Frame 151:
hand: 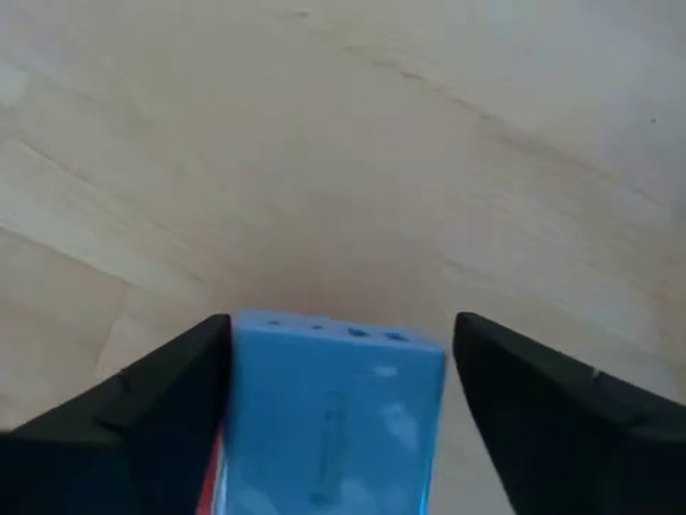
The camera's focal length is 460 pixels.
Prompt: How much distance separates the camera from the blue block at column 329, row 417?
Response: 95 mm

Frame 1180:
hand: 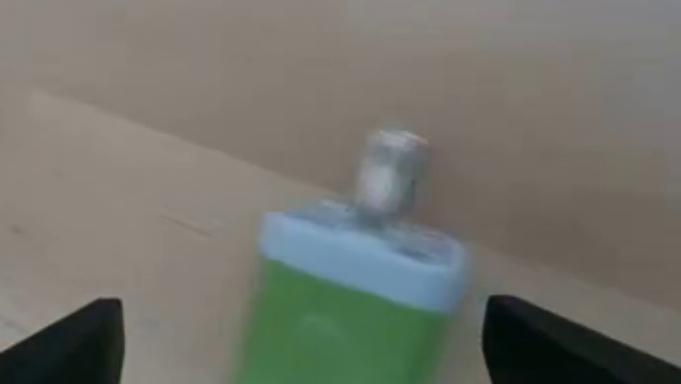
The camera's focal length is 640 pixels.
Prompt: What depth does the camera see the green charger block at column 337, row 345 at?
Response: 101 mm

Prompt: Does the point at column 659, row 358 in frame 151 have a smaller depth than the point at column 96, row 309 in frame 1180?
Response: no

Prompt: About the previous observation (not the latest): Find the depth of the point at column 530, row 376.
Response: 79 mm

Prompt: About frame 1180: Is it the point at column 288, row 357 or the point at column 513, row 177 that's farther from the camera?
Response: the point at column 513, row 177

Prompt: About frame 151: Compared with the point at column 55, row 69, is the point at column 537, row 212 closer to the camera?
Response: no

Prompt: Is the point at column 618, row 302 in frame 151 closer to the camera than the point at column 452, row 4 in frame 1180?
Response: no

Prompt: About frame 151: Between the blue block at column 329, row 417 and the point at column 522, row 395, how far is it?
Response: 37 mm

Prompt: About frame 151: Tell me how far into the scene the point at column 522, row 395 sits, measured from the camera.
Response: 82 mm

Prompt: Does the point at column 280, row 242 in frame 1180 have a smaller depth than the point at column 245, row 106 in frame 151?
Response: yes

